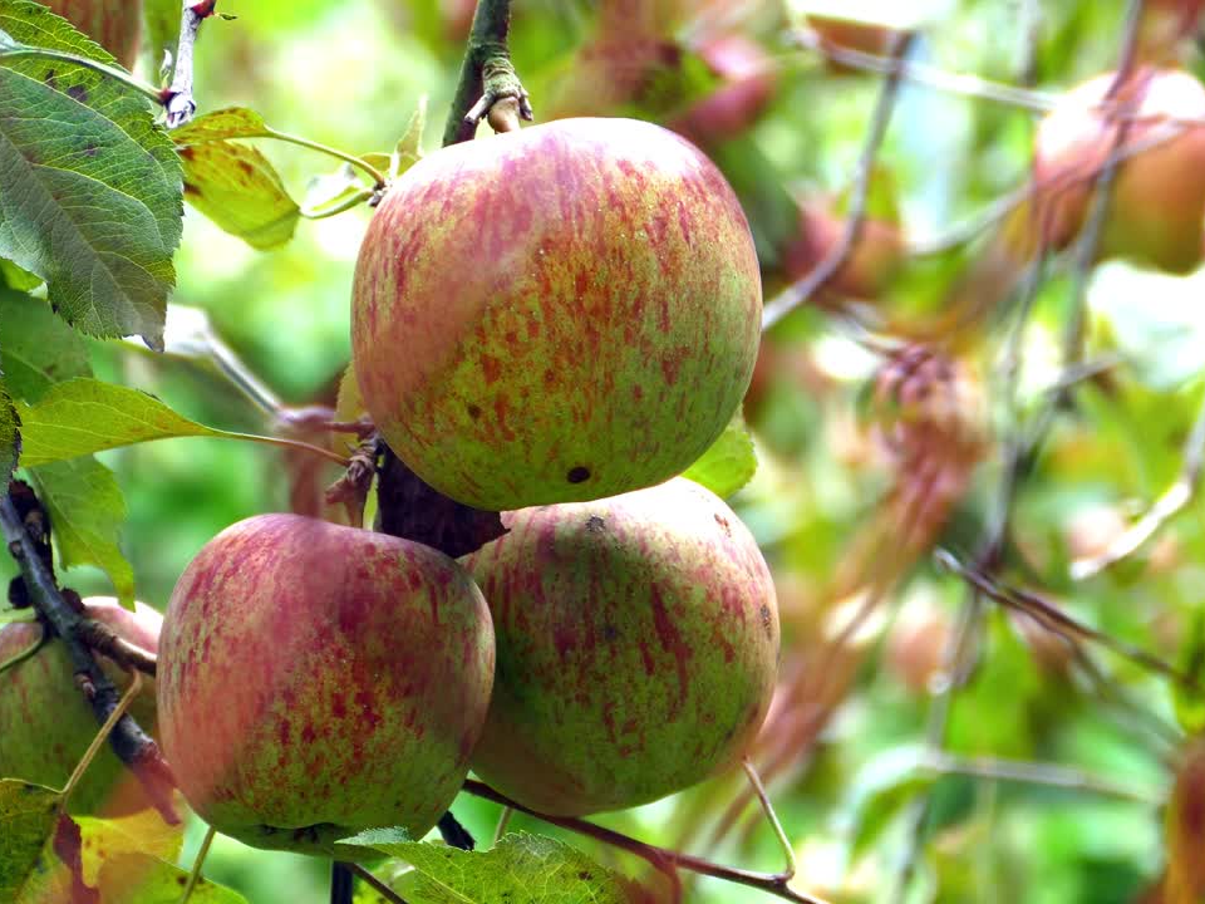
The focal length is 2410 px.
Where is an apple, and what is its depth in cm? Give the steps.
Position in the image: (556, 313)
Edge pixels: (364, 402), (746, 226)
Apparent size = √((746 - 364)² + (402 - 226)²) = 421 px
Physical size ≈ 7.4 cm
Distance from the camera = focal length × physical size / apparent size = 2410 × 7.4 / 421 = 42.4 cm
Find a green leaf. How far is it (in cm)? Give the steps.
Position in the image: (496, 873)
Edge pixels: (342, 843), (621, 885)
Apparent size = √((621 - 342)² + (885 - 843)²) = 282 px
Physical size ≈ 5.2 cm
Distance from the camera = focal length × physical size / apparent size = 2410 × 5.2 / 282 = 44.4 cm
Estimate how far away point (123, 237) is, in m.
0.442
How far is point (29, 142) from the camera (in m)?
0.444
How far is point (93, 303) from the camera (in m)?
0.440
